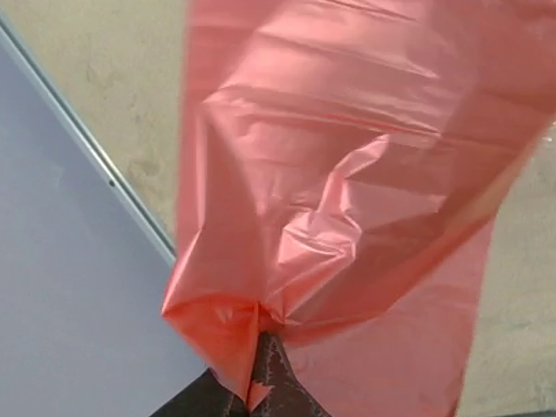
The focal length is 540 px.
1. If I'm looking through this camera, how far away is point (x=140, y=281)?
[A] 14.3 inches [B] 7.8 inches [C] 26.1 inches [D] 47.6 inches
[A] 14.3 inches
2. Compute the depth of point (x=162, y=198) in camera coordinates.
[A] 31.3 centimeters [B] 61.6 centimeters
[A] 31.3 centimeters
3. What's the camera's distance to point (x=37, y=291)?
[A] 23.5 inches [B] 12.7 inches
[B] 12.7 inches
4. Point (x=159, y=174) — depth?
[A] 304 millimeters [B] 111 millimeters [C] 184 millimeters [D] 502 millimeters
[A] 304 millimeters
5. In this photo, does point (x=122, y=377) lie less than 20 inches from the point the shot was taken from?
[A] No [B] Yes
[B] Yes
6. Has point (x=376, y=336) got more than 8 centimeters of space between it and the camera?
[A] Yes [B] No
[A] Yes
